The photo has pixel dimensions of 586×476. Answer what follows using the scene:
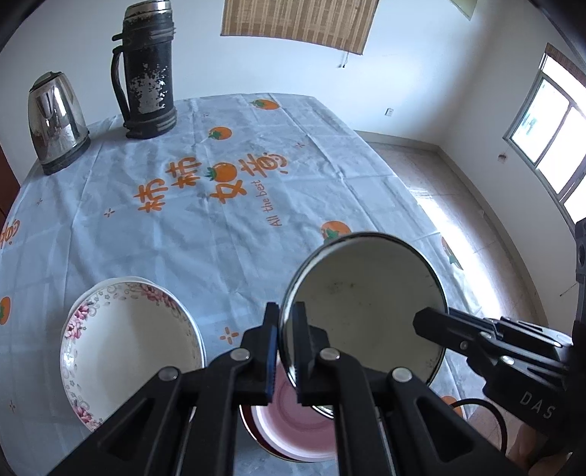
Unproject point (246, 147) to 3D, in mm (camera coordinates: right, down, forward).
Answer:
(-95, -189, 450)

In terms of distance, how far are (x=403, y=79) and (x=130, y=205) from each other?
2.613 metres

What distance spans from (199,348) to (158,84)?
0.492 metres

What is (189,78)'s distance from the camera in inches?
50.59

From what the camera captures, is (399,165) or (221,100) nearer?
(221,100)

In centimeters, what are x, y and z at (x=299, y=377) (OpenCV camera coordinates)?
(0.3, 4.7, 6.8)

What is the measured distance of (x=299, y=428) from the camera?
0.170 m

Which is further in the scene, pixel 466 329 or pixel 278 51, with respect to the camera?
pixel 278 51

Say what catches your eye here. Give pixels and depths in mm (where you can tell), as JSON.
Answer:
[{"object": "white cloth", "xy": [216, 226], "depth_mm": 319}, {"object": "pink bowl", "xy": [296, 428], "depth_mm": 170}, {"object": "black thermos", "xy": [148, 66]}, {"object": "white enamel bowl", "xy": [369, 306], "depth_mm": 147}, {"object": "steel kettle", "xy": [57, 119]}]

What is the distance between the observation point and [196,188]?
35.4 centimetres

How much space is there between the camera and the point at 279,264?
0.304 m

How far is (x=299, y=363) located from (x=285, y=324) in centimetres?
2.8

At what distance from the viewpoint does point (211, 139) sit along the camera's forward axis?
0.448 metres

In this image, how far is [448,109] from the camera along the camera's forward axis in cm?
223.8

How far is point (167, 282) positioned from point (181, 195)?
0.152 meters

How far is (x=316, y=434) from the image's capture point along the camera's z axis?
16.5cm

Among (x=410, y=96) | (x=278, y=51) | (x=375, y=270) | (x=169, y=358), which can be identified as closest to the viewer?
(x=375, y=270)

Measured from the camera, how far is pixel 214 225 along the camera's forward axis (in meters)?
0.319
